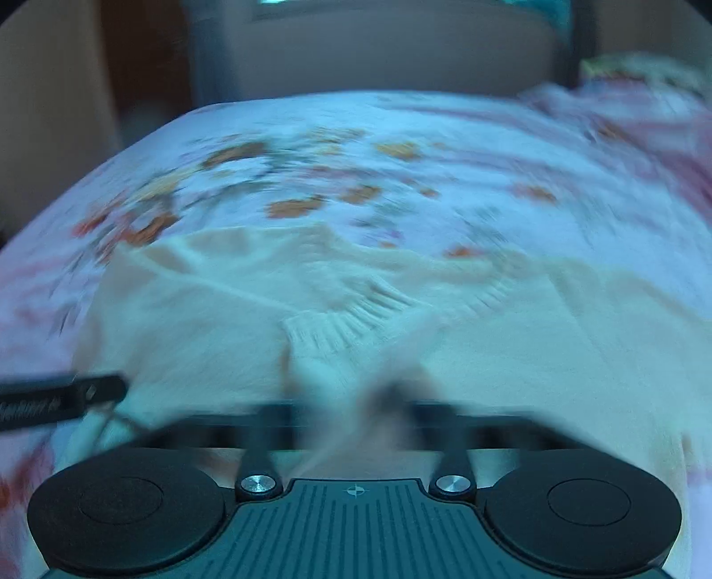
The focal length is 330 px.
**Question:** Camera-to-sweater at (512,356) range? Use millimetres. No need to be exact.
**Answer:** 172 mm

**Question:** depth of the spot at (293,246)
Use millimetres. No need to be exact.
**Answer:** 254 mm

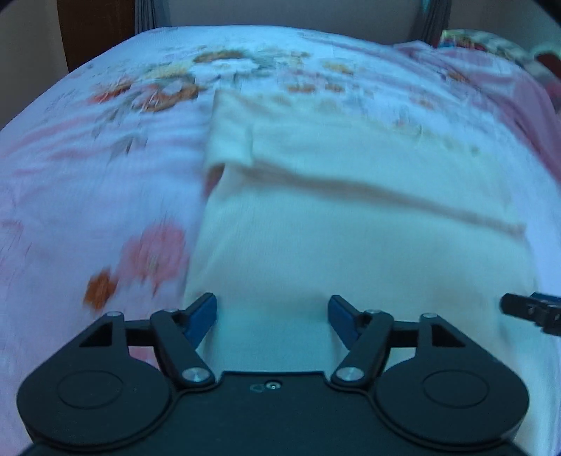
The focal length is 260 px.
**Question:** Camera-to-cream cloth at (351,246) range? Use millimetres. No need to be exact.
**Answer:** 194 mm

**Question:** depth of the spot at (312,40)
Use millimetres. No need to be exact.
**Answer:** 657 mm

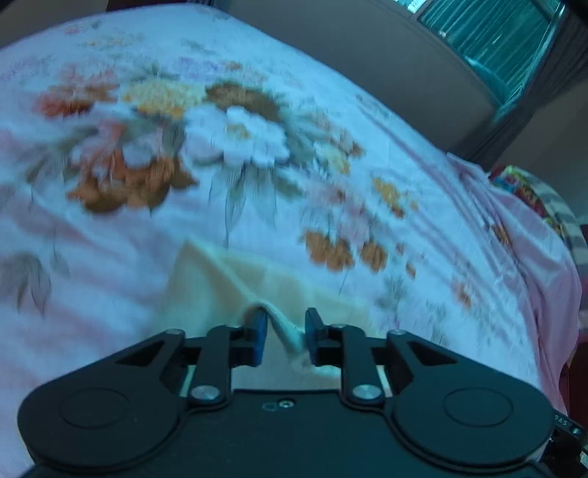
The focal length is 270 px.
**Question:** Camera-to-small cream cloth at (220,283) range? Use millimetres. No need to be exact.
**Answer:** 162 mm

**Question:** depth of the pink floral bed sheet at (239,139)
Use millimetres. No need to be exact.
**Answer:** 295 mm

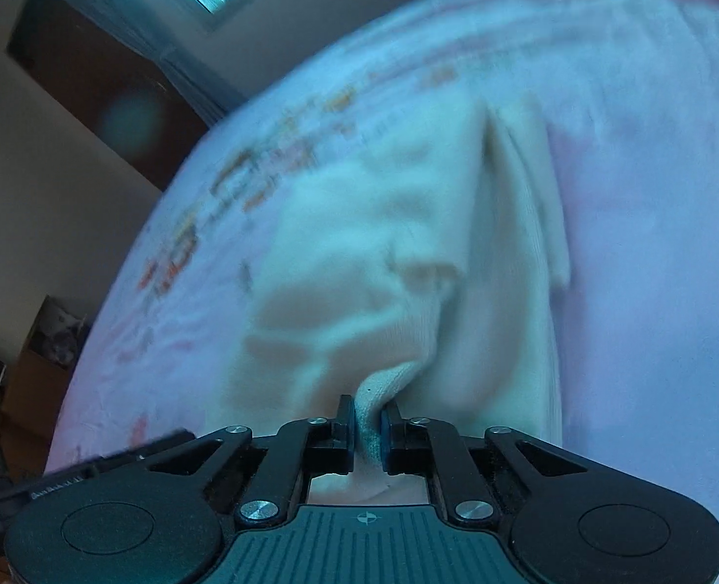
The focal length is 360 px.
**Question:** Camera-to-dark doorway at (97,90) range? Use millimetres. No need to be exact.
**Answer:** 1691 mm

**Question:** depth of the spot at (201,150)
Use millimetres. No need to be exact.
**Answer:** 1103 mm

